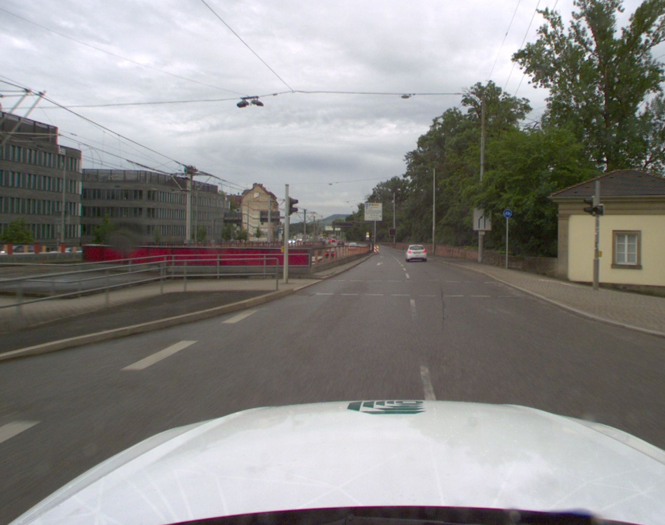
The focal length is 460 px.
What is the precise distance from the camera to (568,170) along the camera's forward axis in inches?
1039

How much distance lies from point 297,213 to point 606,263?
15.2 meters

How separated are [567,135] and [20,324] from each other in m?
33.5

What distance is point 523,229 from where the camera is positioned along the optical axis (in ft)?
89.0

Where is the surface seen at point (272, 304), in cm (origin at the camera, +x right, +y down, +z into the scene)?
(-129, 93, 1089)

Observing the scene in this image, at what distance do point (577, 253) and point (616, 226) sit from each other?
7.03ft

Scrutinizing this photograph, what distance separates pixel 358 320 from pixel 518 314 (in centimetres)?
312

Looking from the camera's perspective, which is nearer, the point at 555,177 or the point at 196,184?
the point at 555,177

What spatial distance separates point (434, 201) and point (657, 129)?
43.0 metres

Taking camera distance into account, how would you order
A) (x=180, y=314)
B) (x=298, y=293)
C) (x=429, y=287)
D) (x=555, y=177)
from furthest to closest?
1. (x=555, y=177)
2. (x=429, y=287)
3. (x=298, y=293)
4. (x=180, y=314)

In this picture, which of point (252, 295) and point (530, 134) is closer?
point (252, 295)

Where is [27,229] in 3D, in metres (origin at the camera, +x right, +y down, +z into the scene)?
(-43.83, -5.10, 72.50)

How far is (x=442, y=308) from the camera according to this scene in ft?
31.9

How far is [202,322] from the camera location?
839cm

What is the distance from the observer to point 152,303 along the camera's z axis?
11714 millimetres

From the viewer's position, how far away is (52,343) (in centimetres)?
673

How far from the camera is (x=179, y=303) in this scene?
1180cm

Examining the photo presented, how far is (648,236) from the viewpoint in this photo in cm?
1979

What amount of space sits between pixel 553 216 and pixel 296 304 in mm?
20223

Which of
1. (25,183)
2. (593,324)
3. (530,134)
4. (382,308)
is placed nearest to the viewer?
(593,324)

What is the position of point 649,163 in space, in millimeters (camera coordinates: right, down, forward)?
(25184, -7693, 33643)

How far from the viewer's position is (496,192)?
28.4 meters

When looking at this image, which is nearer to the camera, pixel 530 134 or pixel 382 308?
pixel 382 308
